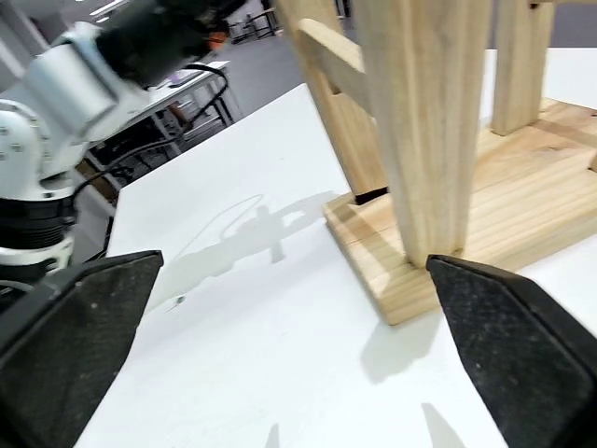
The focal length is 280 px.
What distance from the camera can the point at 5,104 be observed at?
6.79 inches

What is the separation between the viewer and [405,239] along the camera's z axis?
6.84 inches

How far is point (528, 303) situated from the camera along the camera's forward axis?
0.192 ft

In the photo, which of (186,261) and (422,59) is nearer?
(422,59)

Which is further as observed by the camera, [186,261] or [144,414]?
[186,261]

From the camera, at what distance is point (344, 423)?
0.529 feet

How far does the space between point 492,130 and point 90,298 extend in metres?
0.328

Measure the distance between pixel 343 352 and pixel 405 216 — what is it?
3.94 inches

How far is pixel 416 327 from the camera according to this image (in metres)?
0.185

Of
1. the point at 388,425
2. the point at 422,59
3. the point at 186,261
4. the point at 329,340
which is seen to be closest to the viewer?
the point at 422,59

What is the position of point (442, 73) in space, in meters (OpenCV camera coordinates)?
(0.052, -0.060, 0.101)

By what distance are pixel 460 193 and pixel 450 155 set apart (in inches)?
1.04

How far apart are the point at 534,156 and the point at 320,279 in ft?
0.650

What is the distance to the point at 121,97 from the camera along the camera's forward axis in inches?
7.49

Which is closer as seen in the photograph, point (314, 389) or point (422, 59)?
point (422, 59)

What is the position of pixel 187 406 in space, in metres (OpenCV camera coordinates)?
(-0.079, 0.120, 0.206)

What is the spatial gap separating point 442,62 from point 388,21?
0.081 ft

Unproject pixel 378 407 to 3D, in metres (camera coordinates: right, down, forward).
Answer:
(0.046, 0.094, 0.161)

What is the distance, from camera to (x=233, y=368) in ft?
0.704

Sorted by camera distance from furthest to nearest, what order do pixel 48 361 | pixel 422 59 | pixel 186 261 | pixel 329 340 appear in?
pixel 186 261 → pixel 329 340 → pixel 422 59 → pixel 48 361

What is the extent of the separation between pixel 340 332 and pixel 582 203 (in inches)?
7.02

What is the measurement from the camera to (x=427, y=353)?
0.171 meters

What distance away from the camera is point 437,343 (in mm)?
173
